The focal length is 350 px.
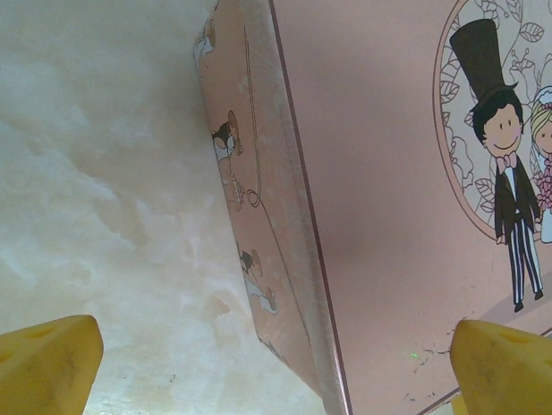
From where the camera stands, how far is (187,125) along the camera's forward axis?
175 mm

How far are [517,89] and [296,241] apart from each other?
0.389ft

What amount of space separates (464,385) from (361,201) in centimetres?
5.8

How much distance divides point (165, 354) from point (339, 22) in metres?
0.162

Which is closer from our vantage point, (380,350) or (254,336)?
(380,350)

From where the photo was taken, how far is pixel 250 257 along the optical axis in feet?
0.551

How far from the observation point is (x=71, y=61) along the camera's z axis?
153mm

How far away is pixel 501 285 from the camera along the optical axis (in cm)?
14.7

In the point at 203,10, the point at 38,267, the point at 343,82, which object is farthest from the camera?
the point at 203,10

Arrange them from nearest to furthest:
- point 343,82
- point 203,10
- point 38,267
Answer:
1. point 343,82
2. point 38,267
3. point 203,10

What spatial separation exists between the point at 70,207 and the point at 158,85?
0.229 feet

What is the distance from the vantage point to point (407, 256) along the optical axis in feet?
0.405

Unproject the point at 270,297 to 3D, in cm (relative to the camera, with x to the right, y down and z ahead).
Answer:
(-0.2, 3.9, 15.3)

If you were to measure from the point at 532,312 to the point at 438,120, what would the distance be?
100mm

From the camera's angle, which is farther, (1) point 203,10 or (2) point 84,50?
(1) point 203,10

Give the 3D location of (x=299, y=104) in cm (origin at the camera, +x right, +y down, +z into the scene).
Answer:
(0.7, -3.0, 10.4)

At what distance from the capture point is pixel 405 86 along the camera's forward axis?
0.400 ft

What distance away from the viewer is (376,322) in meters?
0.118

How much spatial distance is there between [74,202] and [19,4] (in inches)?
3.35

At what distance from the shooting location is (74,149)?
0.155 meters

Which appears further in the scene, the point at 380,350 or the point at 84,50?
the point at 84,50

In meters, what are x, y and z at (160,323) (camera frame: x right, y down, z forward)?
(-0.056, 0.056, 0.171)

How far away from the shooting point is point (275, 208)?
0.125m
